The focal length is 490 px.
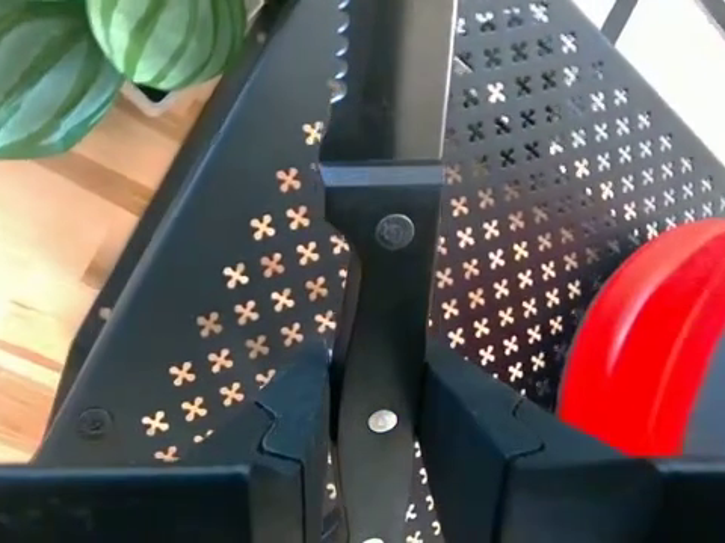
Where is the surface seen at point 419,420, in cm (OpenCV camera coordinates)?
(1.0, 2.8, 9.2)

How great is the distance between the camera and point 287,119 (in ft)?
0.456

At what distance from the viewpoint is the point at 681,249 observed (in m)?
0.170

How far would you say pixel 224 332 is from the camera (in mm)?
141

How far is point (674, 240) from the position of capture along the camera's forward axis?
0.177 metres

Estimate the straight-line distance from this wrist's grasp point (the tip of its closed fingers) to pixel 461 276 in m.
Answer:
0.069

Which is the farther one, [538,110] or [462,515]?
[538,110]

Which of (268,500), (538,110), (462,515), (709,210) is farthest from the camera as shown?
(709,210)

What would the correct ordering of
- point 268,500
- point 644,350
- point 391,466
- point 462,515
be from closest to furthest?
1. point 268,500
2. point 462,515
3. point 391,466
4. point 644,350

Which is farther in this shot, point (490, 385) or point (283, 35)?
point (283, 35)

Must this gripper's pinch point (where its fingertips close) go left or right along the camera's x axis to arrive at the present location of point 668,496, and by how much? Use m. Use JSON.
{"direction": "right", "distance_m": 0.019}

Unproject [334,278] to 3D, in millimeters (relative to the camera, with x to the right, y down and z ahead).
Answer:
(-9, 2, 152)

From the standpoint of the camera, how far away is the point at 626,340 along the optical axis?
163 mm

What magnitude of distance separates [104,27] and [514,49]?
0.128 meters

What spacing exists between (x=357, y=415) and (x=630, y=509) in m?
0.055

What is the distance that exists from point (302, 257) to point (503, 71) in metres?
0.093

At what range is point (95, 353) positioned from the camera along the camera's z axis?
127 mm

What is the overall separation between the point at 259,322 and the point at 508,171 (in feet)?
0.325

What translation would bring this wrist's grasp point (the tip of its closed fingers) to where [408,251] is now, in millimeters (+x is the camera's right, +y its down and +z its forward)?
(4, -22, -27)

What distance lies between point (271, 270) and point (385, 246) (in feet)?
0.227

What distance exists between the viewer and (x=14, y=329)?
23.0cm

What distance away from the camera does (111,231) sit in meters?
0.244

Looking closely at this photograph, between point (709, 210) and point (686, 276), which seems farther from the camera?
point (709, 210)

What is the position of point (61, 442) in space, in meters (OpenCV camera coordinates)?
(-0.081, 0.046, 0.125)

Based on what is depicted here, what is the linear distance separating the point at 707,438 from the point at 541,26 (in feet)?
0.447

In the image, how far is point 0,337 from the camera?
0.227m

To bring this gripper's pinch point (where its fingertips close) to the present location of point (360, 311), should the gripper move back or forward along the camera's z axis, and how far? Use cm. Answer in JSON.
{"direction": "back", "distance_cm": 2.5}
